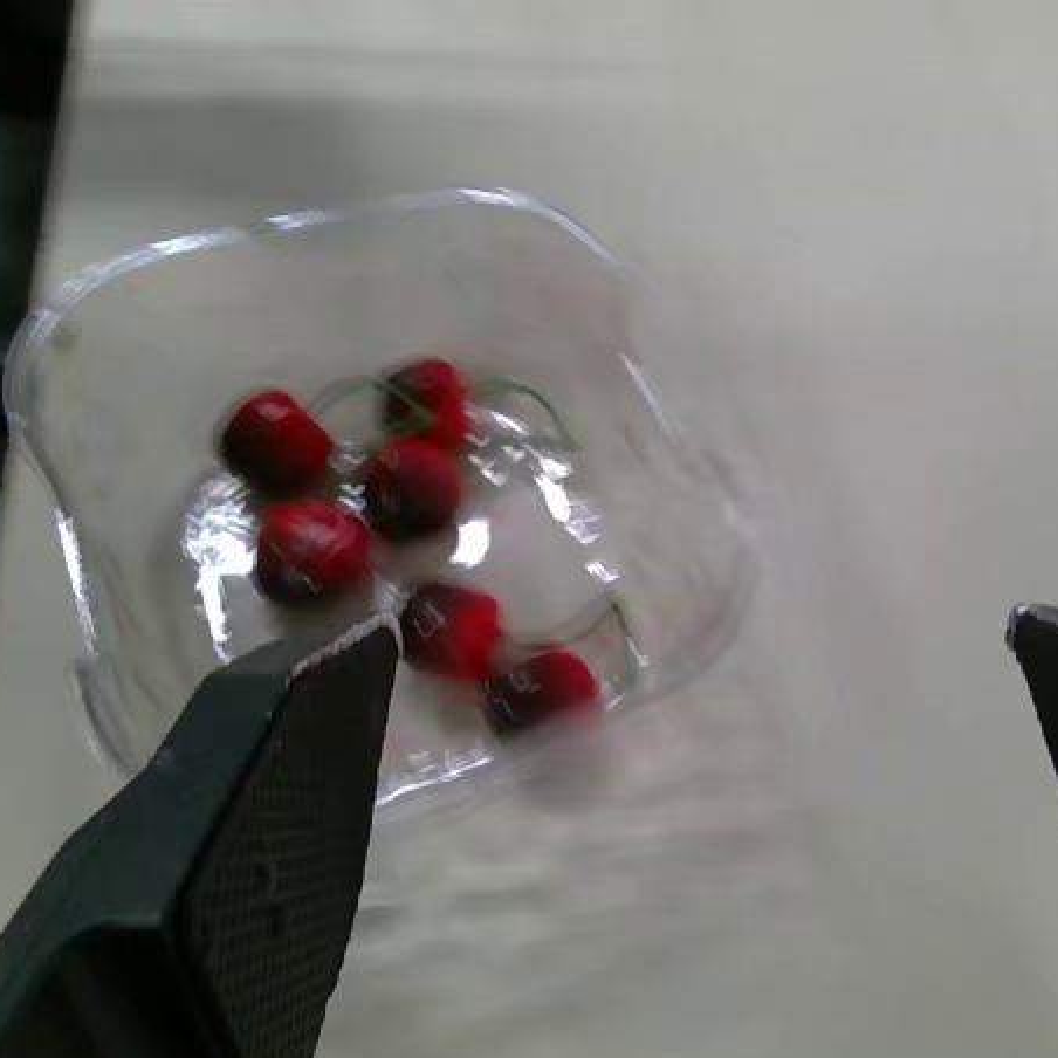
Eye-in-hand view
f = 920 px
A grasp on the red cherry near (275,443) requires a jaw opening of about 31 millimetres.
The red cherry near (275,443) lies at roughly 276 millimetres from the camera.
